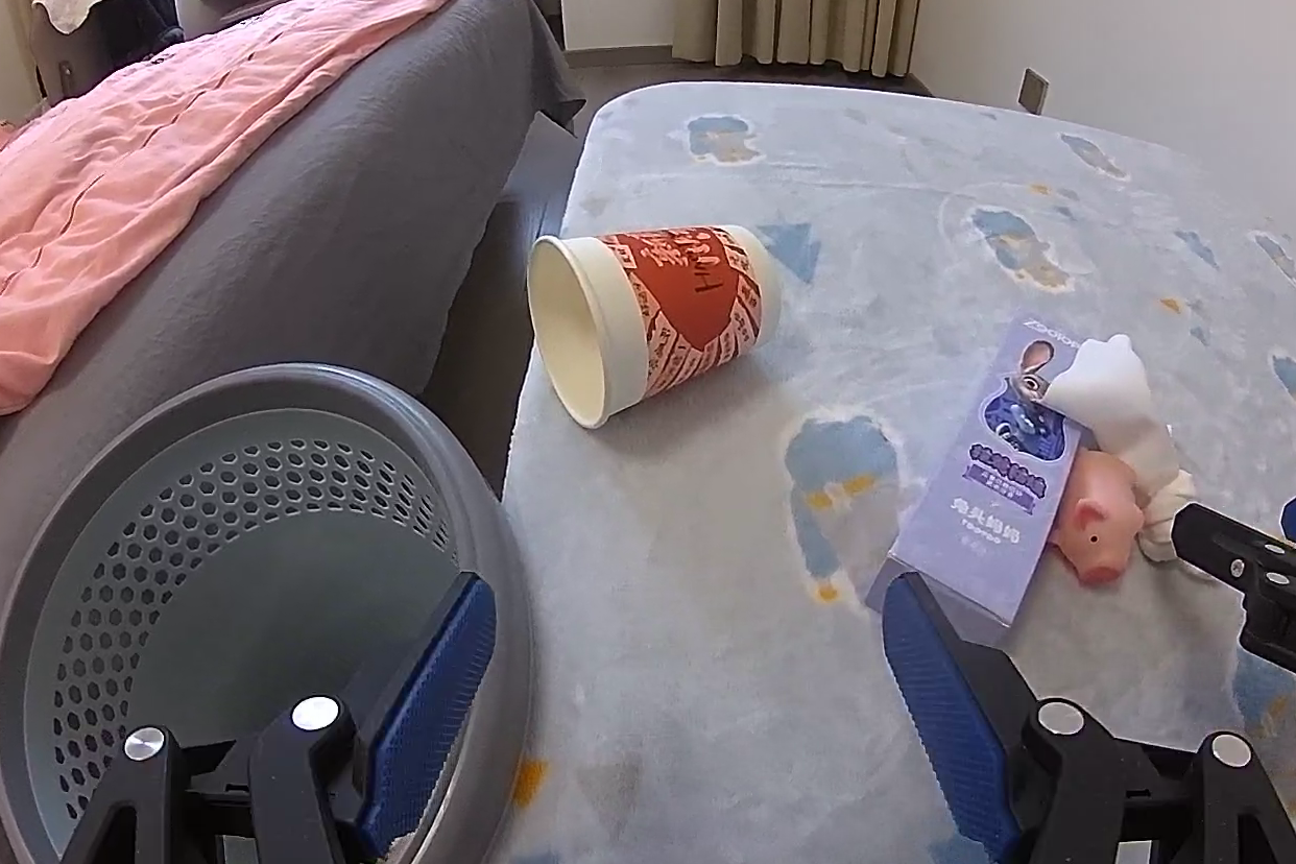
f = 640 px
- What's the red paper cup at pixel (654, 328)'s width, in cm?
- Around 6.0 cm across.
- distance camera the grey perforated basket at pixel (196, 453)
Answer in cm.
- I'd say 24.9 cm.
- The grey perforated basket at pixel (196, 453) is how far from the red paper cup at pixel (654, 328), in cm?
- Approximately 23.9 cm.
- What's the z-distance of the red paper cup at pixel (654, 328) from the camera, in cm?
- About 21.2 cm.
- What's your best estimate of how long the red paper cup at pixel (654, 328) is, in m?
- 0.099 m.
